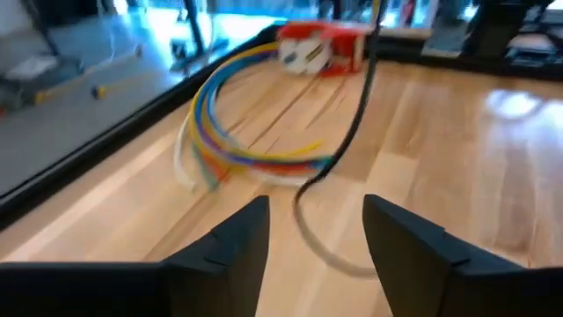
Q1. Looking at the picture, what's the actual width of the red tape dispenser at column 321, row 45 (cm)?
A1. 8.5 cm

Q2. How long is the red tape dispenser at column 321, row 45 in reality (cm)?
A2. 12.6 cm

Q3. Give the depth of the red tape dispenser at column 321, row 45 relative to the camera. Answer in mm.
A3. 420 mm

